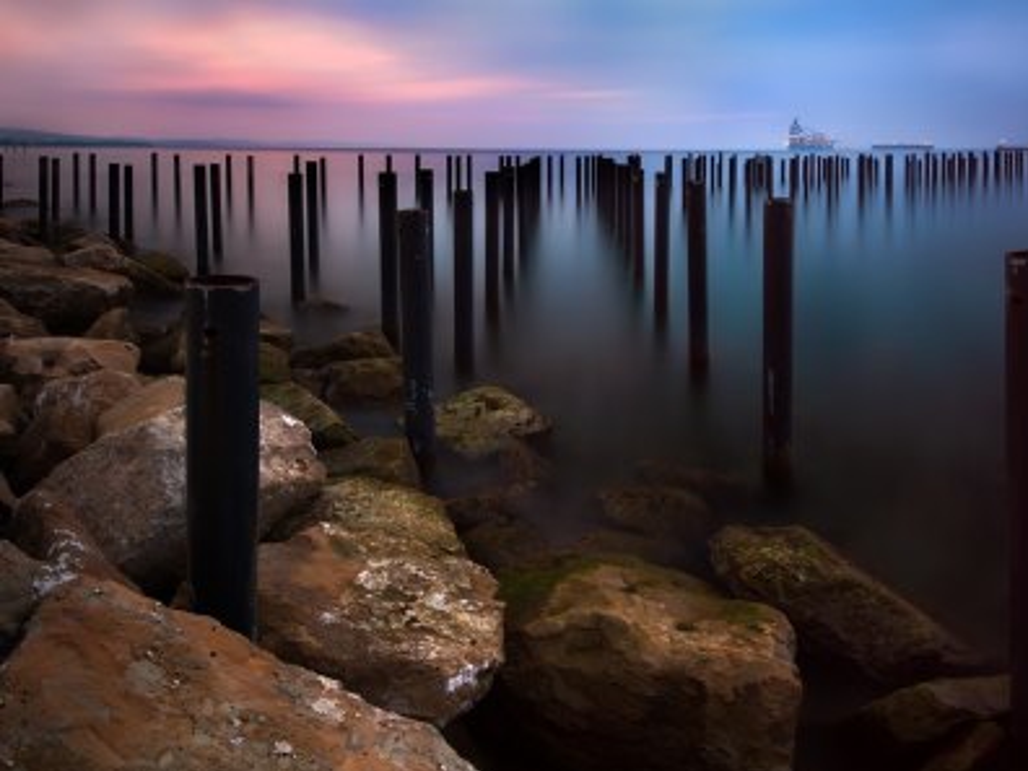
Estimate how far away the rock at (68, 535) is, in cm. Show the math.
Opposite edges: (16, 503), (140, 591)
Actual span ≈ 43.6 cm
Apparent span = √((140 − 16)² + (591 − 503)²) = 152 px
Focal length ≈ 1150 px
Depth = focal length × actual span / apparent span = 1150 × 43.6 / 152 = 329.9 cm
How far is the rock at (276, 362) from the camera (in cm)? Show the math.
Opposite edges: (266, 341), (266, 383)
Actual span ≈ 31.0 cm
Apparent span = 383 − 341 = 42 px
Depth = focal length × actual span / apparent span = 1150 × 31.0 / 42 = 848.8 cm
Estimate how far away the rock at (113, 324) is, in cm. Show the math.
Opposite edges: (84, 334), (136, 334)
Actual span ≈ 38.1 cm
Apparent span = 136 − 84 = 52 px
Depth = focal length × actual span / apparent span = 1150 × 38.1 / 52 = 842.6 cm
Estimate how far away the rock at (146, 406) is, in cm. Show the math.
Opposite edges: (97, 420), (185, 386)
Actual span ≈ 39.0 cm
Apparent span = √((185 − 97)² + (420 − 386)²) = 94 px
Depth = focal length × actual span / apparent span = 1150 × 39.0 / 94 = 477.1 cm
